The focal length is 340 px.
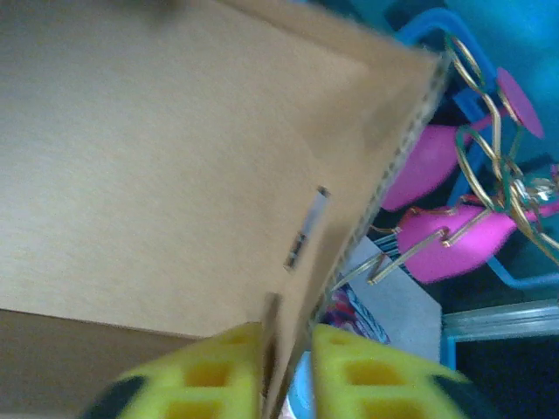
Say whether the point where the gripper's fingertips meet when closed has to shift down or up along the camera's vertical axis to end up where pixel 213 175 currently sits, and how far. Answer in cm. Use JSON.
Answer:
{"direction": "up", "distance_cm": 4.9}

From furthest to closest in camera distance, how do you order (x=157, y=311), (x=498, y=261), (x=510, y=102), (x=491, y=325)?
1. (x=491, y=325)
2. (x=498, y=261)
3. (x=510, y=102)
4. (x=157, y=311)

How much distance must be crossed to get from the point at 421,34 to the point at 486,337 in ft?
1.912

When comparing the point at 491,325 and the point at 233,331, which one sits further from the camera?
the point at 491,325

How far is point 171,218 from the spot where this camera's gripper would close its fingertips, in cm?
6.6

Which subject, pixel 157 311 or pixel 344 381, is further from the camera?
pixel 157 311

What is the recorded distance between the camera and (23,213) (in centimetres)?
12.2

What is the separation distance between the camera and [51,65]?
0.109 metres

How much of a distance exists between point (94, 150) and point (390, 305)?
57.6cm

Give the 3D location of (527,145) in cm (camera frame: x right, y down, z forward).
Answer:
(30.8, -8.5, 42.3)

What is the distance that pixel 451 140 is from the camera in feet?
1.160

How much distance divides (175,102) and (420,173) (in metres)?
0.315

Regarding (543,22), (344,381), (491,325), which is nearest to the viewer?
(344,381)

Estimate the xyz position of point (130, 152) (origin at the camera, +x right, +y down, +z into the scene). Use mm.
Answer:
(-54, -22, 122)

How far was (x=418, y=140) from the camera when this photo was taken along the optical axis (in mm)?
371

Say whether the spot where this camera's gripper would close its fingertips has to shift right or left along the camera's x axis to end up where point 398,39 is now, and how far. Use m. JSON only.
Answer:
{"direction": "right", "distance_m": 0.131}

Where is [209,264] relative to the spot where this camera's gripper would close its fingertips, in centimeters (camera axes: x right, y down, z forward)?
(-3.0, -1.4, 4.4)

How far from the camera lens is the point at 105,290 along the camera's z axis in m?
0.134

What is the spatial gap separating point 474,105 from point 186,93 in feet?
1.264

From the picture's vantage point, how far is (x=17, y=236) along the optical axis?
0.124 metres

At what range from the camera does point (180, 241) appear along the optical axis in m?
0.134

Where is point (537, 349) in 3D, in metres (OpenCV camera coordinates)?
(0.450, 0.239, 0.592)

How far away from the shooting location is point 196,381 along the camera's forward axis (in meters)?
0.073

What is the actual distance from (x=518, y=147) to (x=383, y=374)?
470 mm

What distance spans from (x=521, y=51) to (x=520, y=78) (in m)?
0.030

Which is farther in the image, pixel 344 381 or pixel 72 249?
pixel 72 249

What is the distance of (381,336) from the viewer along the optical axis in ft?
1.634
